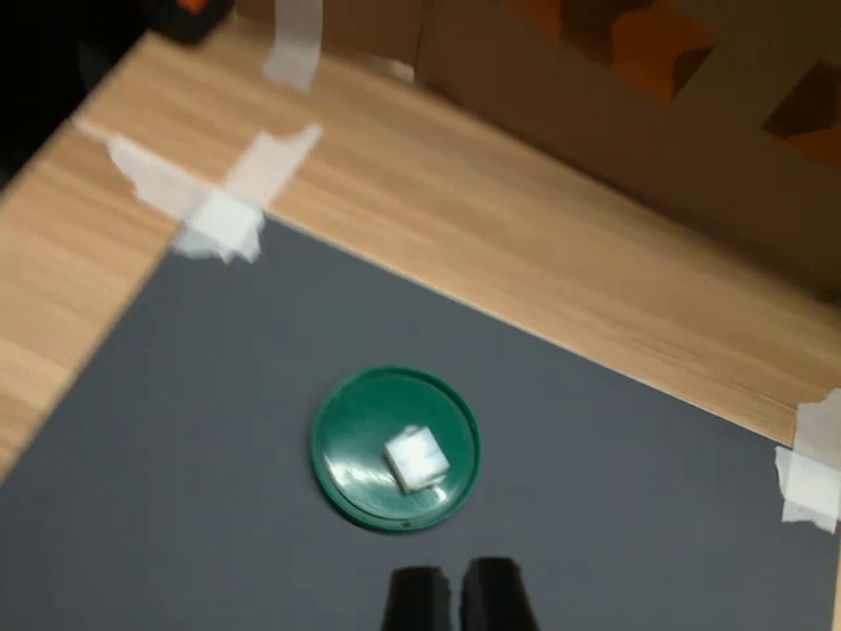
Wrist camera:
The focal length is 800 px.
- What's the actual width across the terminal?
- about 2.8 centimetres
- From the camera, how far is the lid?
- about 41.1 centimetres
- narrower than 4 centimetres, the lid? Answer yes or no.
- no
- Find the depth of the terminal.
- about 40.7 centimetres
